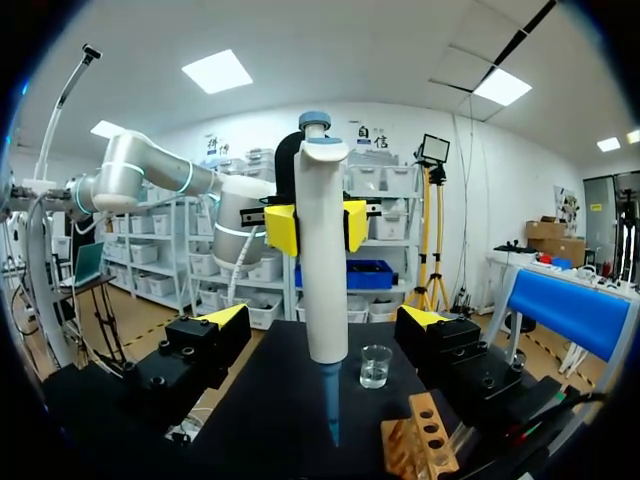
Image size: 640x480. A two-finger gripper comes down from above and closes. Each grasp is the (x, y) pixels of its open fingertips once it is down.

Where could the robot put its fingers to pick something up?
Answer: [[355, 361], [394, 364]]

